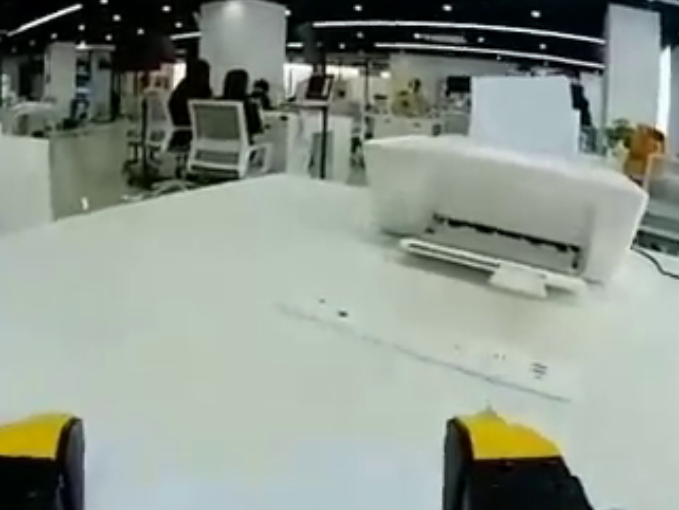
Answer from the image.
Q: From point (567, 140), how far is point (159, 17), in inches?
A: 207.5 in
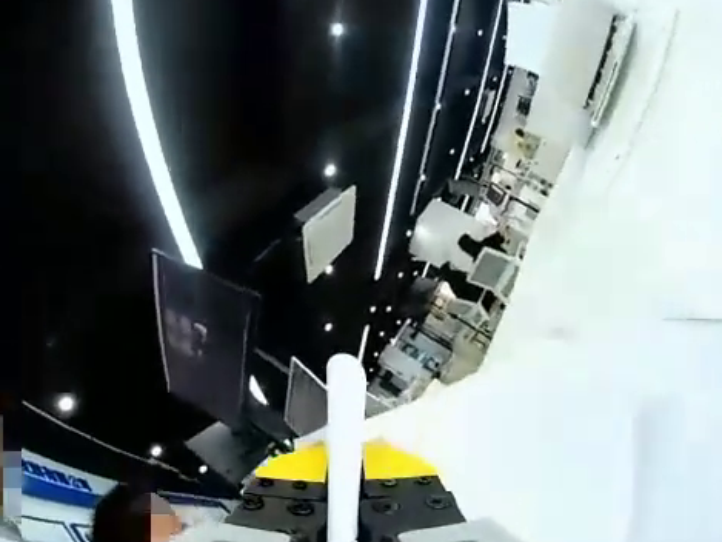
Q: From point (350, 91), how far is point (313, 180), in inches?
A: 42.4 in
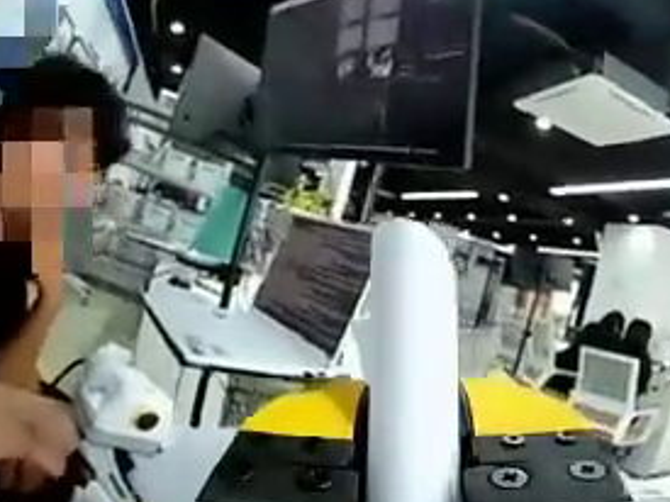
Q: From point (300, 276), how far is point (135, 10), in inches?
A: 172.7 in
